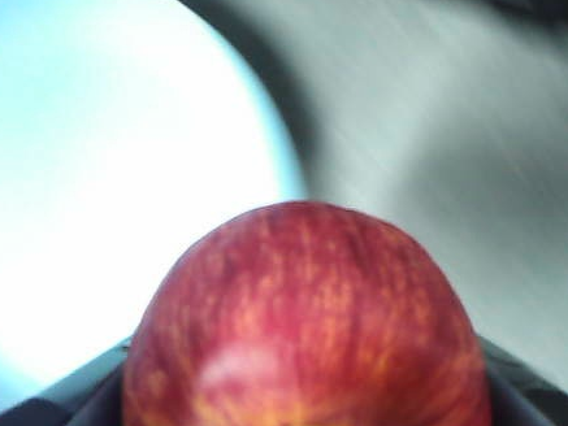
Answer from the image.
How far from the camera would you say the point at (167,153) is? -> 25.0cm
Compute the depth of the apple seen at (308,375) in camera coordinates. -> 8.2cm
Tell me the distance from the camera to the point at (250,344). -> 8.3cm
Which of these two is further from the camera: the point at (287,368), the blue plate seen at (60,168)? -> The blue plate seen at (60,168)
I want to know how far the point at (167,153) is from the apple seen at (308,375). -> 18.3cm
Depth check: which is nearer the camera, the point at (395,166) or the point at (436,294)? -> The point at (436,294)
